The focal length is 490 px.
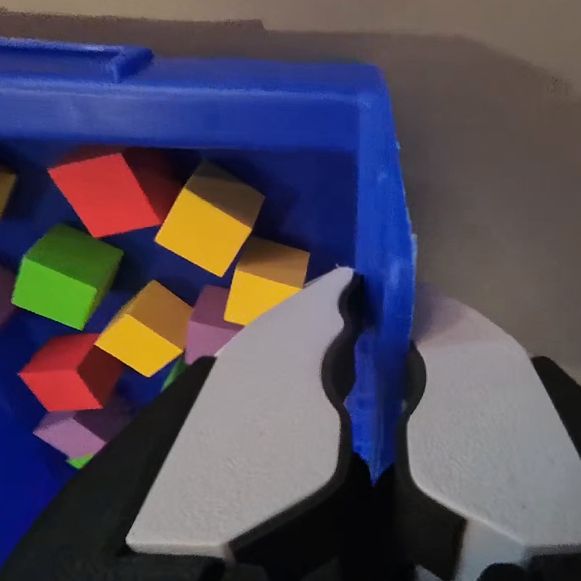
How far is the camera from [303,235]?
0.637ft

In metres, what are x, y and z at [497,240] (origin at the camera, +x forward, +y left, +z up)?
(0.188, -0.085, 0.019)

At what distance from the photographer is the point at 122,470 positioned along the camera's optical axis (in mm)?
77

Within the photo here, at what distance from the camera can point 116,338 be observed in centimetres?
21.3

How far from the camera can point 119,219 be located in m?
0.178

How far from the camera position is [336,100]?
11.7cm

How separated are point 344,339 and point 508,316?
0.142 m

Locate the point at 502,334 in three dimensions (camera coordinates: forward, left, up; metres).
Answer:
(0.094, -0.044, -0.009)

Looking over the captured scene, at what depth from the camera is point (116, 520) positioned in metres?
0.070

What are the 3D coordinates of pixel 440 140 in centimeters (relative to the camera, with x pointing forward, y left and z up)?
(16.9, -5.4, 5.2)

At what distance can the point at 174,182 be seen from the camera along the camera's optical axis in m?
0.188

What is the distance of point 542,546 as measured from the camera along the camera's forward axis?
0.056 meters

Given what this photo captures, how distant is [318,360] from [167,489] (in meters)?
0.034

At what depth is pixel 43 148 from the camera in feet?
0.628
